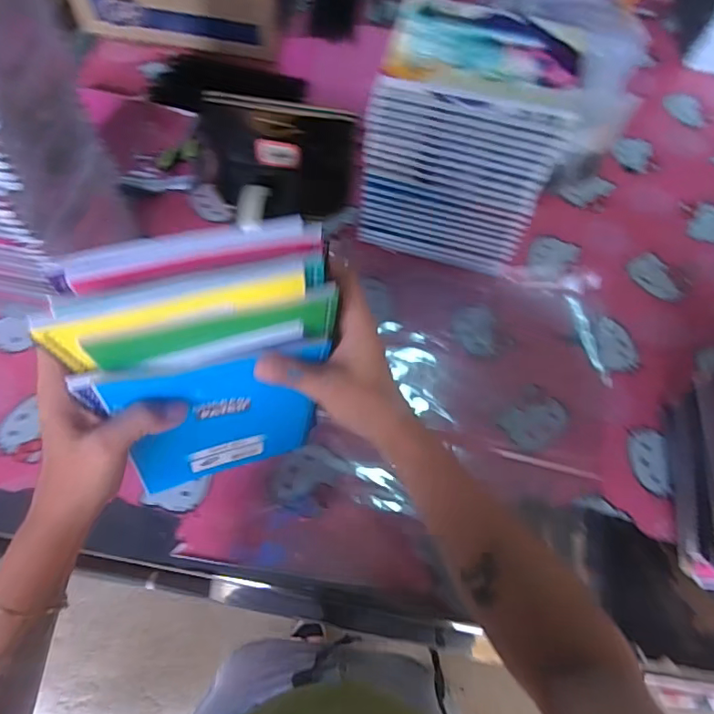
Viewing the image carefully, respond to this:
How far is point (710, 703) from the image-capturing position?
588mm

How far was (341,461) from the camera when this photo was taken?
0.600 metres

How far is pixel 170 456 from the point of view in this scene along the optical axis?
16.65 inches

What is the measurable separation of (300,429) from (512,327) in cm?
35.0

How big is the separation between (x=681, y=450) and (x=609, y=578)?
165 mm

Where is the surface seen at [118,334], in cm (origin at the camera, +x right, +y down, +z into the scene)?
(-13.4, -1.3, 28.9)

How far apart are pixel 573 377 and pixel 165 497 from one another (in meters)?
0.508

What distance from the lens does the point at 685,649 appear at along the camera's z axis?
52.2 cm

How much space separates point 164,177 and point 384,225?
333 mm

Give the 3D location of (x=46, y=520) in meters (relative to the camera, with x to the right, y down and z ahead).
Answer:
(-0.202, 0.106, 0.332)

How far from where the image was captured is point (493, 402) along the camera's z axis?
2.096 feet

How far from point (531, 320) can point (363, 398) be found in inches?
15.33

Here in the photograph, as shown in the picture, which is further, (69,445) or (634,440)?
(634,440)

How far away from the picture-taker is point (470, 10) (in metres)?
0.579

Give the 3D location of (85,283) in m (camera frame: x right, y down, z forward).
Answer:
(-0.154, -0.042, 0.293)

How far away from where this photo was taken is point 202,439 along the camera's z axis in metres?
0.424

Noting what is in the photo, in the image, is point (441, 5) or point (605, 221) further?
point (605, 221)

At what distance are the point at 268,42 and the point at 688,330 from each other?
0.795 m

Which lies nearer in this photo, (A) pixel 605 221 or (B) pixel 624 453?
(B) pixel 624 453

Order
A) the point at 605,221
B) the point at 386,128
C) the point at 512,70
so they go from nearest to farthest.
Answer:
1. the point at 512,70
2. the point at 386,128
3. the point at 605,221

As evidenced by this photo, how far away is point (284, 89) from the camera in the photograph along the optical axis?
87.2 cm

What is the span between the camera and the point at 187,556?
1.743 feet

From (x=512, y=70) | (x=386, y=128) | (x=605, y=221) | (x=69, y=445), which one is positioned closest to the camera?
(x=69, y=445)
